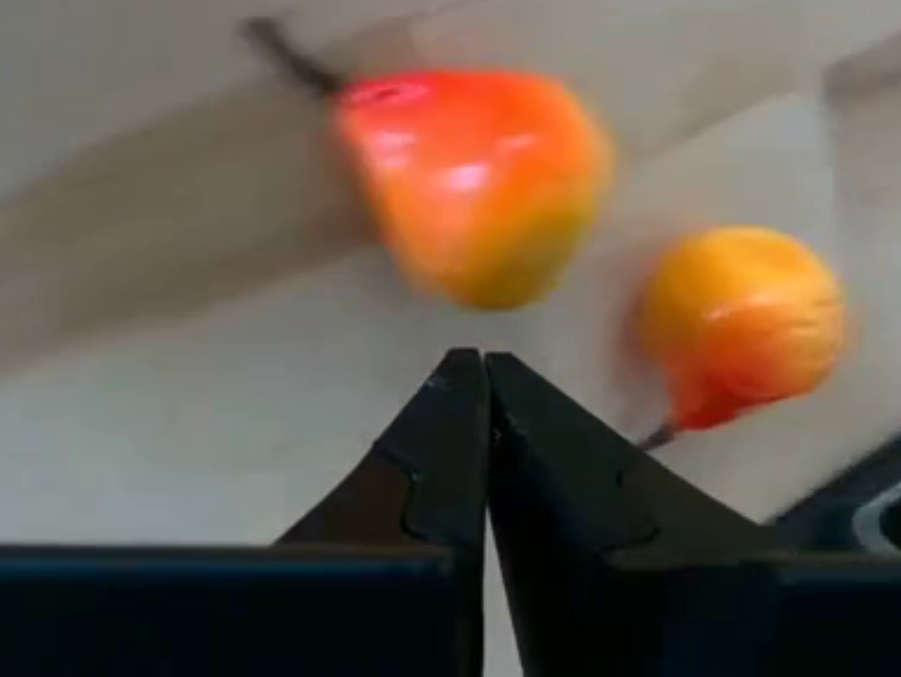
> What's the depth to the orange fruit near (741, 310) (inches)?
4.5 inches
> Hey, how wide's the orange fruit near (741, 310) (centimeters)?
3.1 centimeters
